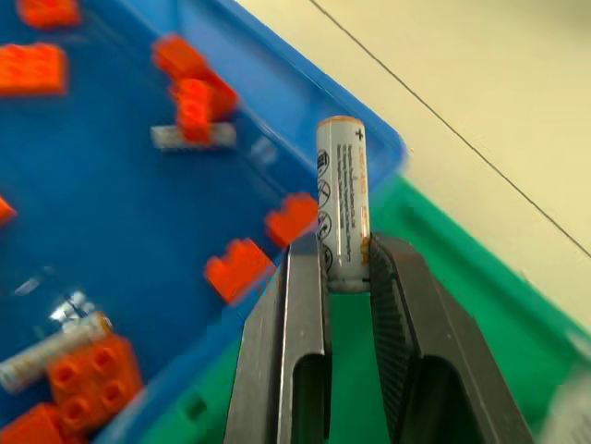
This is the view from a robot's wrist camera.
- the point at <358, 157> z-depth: 4.1 inches.
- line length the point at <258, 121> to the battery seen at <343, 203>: 6.0 inches.
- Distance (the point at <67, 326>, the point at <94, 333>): 0.8 inches.
